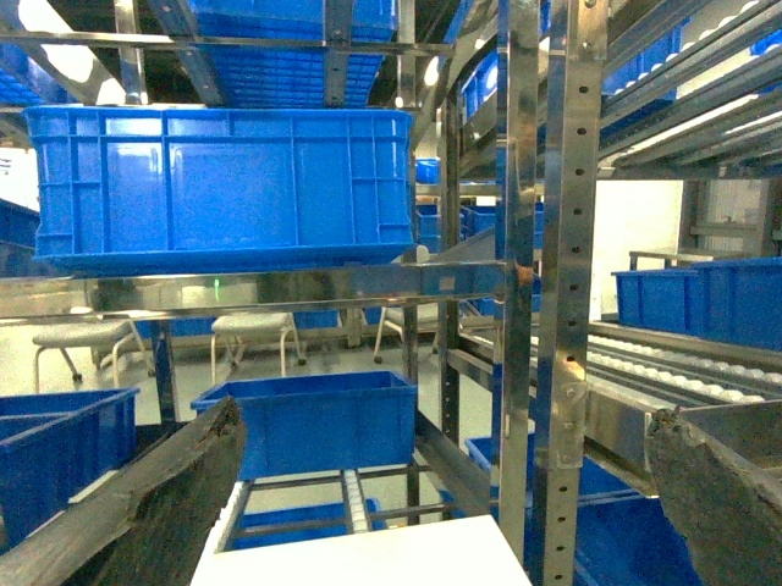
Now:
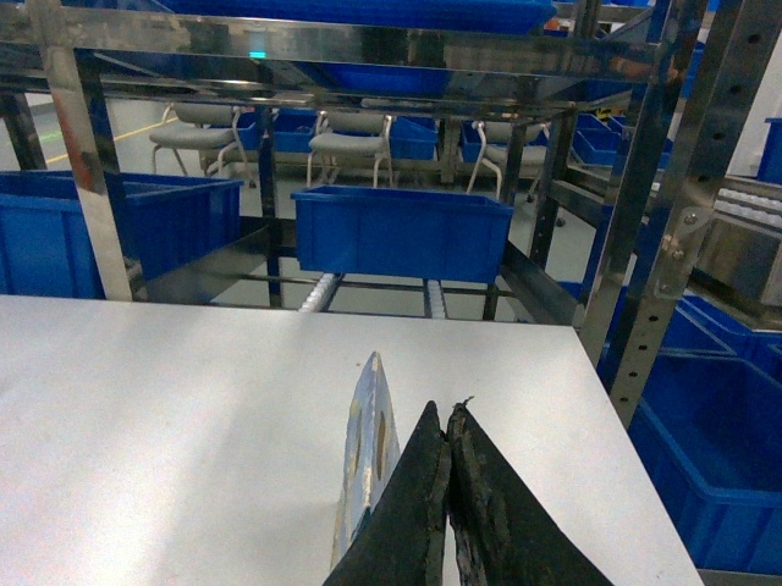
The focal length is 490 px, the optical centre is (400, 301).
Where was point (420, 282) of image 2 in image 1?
[337, 473]
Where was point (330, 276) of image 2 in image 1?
[240, 485]
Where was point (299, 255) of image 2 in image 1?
hidden
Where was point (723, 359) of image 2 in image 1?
[640, 497]
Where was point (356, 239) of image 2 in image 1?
[264, 440]
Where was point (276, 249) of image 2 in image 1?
hidden
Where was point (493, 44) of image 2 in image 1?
[367, 277]
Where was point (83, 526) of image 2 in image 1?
out of view
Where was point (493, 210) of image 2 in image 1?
[399, 391]
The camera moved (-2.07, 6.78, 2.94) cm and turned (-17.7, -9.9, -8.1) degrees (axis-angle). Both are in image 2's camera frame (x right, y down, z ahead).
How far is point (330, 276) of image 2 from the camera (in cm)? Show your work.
Same point in image 1: (240, 485)
Lens distortion: small
Corrected for the turn = (240, 485) rotated by (17.7, 9.9, 8.1) degrees = (324, 306)
Parallax in y = 306 - 276 = 30 px
Pixels from centre = 306 - 301 = 5 px
Depth = (focal length * move down - pixels from centre * move ahead) / parallax = (490 * 6.78 - 5 * 2.94) / 30 = (3322.2 - 14.7) / 30 = 3307.5 / 30 = 110.2 cm
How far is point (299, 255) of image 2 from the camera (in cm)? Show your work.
Same point in image 1: hidden, so can't triangulate
Estimated depth: about 110.3 cm
